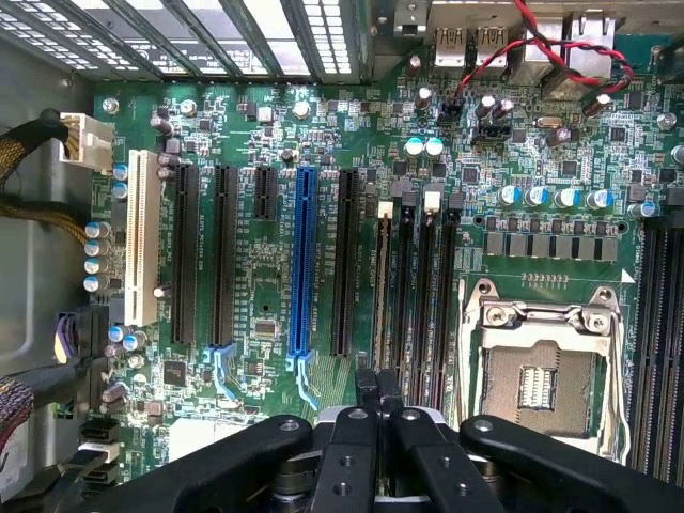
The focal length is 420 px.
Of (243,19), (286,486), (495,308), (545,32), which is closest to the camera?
(286,486)

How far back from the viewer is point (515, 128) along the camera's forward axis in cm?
19.9

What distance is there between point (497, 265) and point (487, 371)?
2.02 inches

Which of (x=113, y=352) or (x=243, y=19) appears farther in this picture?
(x=113, y=352)

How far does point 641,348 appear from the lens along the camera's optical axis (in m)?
0.195

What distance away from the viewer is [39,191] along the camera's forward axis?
0.641 ft

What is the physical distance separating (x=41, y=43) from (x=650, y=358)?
303 millimetres

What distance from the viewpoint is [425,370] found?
205mm

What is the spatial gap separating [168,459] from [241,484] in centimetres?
16.3

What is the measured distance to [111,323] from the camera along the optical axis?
0.220 metres

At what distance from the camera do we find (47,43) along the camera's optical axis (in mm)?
176

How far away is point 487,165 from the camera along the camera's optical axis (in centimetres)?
20.1

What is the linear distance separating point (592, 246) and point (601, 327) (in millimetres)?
38

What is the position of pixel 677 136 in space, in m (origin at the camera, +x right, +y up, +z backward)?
(0.156, 0.058, -0.193)

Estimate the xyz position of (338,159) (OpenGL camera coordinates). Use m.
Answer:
(-0.001, 0.050, -0.207)

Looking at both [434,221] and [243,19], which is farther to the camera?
[434,221]

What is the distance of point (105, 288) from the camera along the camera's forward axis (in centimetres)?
21.9

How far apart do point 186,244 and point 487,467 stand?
6.63 inches

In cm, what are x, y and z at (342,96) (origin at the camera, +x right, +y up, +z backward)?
(0.1, 8.1, -20.6)

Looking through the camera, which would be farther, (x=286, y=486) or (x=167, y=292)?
(x=167, y=292)

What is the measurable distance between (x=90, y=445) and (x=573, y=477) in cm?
23.1

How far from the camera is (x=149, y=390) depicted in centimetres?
22.2

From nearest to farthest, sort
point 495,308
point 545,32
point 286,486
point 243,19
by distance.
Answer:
point 286,486 < point 243,19 < point 545,32 < point 495,308
